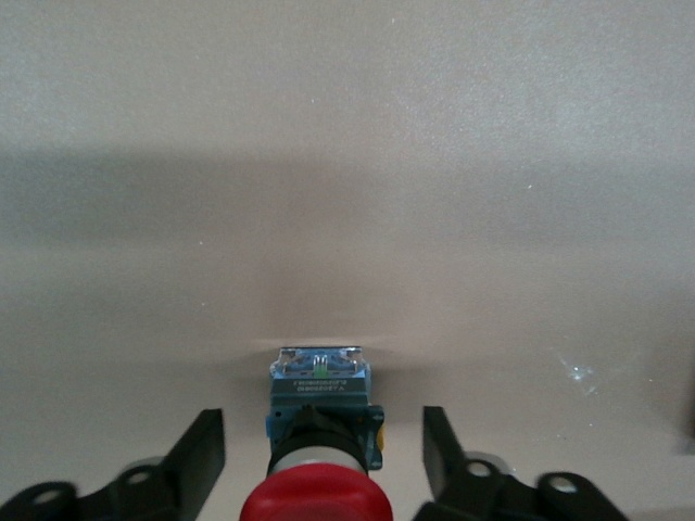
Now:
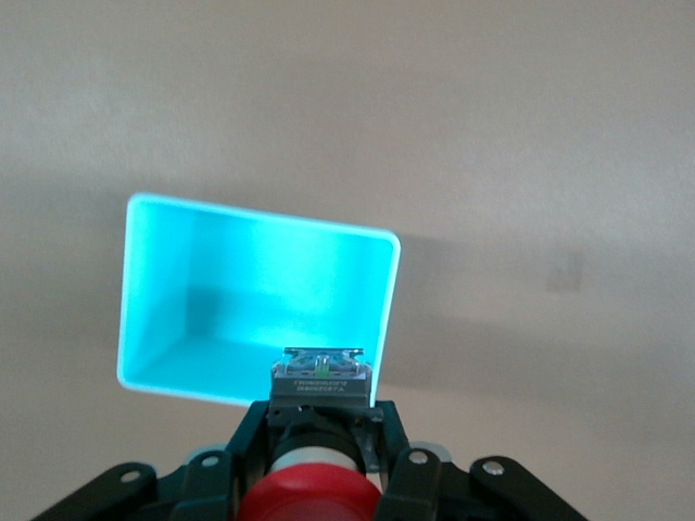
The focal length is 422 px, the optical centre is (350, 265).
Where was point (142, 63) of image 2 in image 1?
out of view
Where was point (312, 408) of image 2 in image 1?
moved
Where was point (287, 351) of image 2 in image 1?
moved
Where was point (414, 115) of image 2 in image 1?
out of view
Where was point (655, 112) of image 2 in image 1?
out of view
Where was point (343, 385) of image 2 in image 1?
moved
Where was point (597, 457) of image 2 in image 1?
[257, 340]
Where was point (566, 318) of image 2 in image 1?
[99, 46]
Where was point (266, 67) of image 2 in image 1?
out of view
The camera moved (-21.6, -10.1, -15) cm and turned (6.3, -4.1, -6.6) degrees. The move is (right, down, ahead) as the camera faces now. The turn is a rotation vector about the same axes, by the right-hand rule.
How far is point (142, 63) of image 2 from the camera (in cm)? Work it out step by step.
In image 1: out of view, so can't triangulate
Depth by eye ~ 26.8 cm
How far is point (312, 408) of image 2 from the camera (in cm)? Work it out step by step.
In image 1: it moved, so can't triangulate
Depth by eye ~ 13.5 cm
